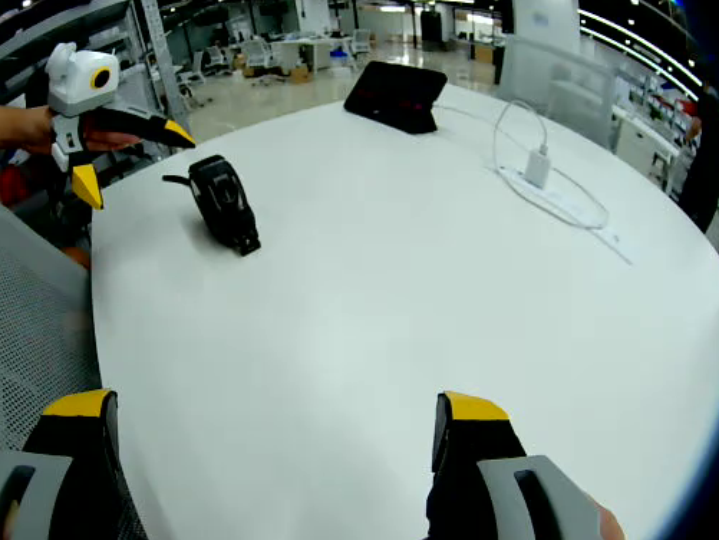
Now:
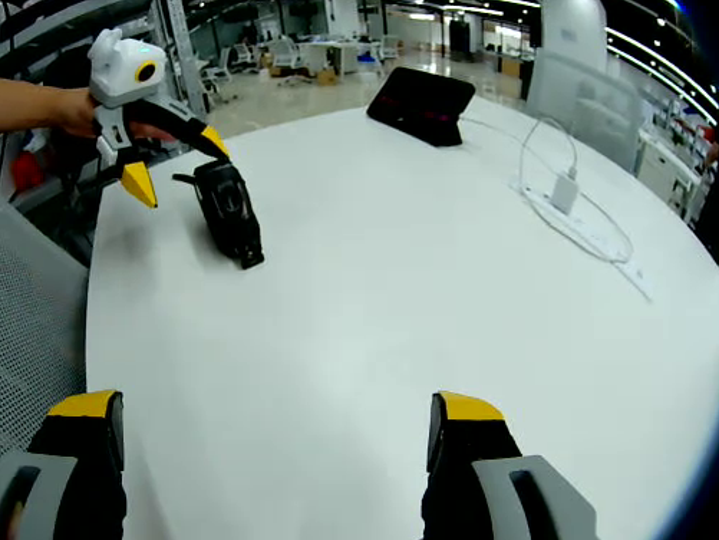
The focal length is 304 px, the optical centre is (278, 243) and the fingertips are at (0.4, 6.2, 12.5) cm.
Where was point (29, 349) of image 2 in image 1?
[39, 353]
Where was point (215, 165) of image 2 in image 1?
[208, 162]
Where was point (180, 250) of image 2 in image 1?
[178, 244]
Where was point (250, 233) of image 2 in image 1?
[246, 223]
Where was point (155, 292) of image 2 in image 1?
[156, 289]
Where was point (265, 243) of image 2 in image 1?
[260, 232]
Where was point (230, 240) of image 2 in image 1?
[227, 231]
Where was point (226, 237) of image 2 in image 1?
[222, 229]
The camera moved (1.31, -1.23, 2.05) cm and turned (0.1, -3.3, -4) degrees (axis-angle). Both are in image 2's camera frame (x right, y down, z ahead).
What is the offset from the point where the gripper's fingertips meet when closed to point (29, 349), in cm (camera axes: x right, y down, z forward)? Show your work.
Same point in image 1: (39, 353)
Lens distortion: too large to triangulate
Estimated depth ~ 20.1 cm
Right of the camera ~ -23.4 cm
Down from the camera ~ 10.0 cm
Offset = (right, down, depth) - fingertips = (-23.4, 10.0, 20.1) - (0.4, 6.2, 12.5) = (-23.8, 3.8, 7.6) cm
Would the fingertips close on that exact spot? no
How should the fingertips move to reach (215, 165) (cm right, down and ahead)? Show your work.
Same point in image 1: (208, 162)
Lens distortion: too large to triangulate
Estimated depth ~ 30.2 cm
Right of the camera ~ -6.4 cm
Down from the camera ~ -8.0 cm
Offset = (right, down, depth) - fingertips = (-6.4, -8.0, 30.2) - (0.4, 6.2, 12.5) = (-6.8, -14.2, 17.7) cm
Would the fingertips close on that exact spot? no
